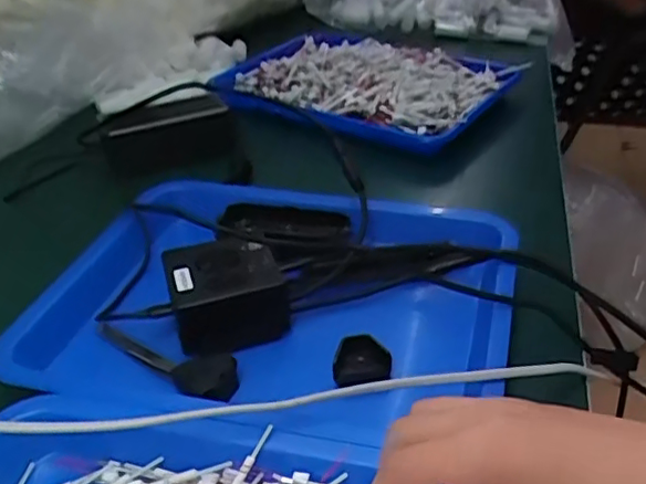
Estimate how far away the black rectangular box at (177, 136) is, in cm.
63.3
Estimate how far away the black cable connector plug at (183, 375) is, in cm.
44.0
